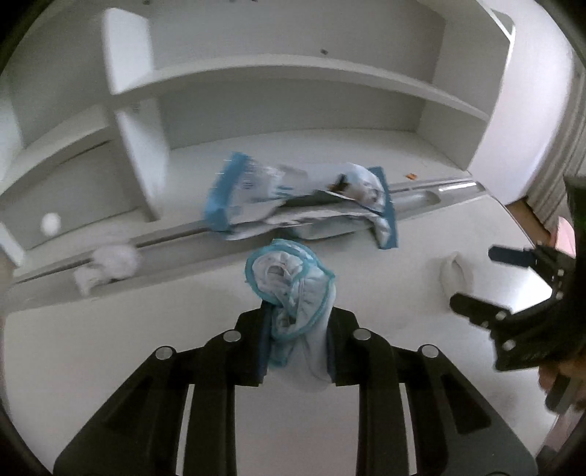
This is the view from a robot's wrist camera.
Query: Camera-to-white desk at pixel <147, 330> range?
Result: 12.3 centimeters
Query: From this vantage point, how far off is the small white wad at pixel <453, 272>?
Result: 17.5 centimeters
Query: Are the camera and the crumpled wrapper at pixel <263, 194> less than 30 centimeters apart? Reply YES or NO.
Result: YES
Query: So how far is the small white wad at pixel <453, 272> from point <416, 272>?
Result: 4.8 centimeters
Query: Estimate the distance from the camera to point <200, 192>.
Result: 21.4 centimeters
Query: Any idea how far the crumpled white tissue at pixel <113, 263> is from the crumpled wrapper at pixel <263, 194>?
Result: 13.2 centimeters
Query: How far apart are the larger blue-and-white packet at pixel <303, 197> and point <200, 192> in real space, point to point?
Result: 11.8 centimeters
Query: Can you tell how far point <349, 326> is from the camera?
Result: 8.3 centimeters
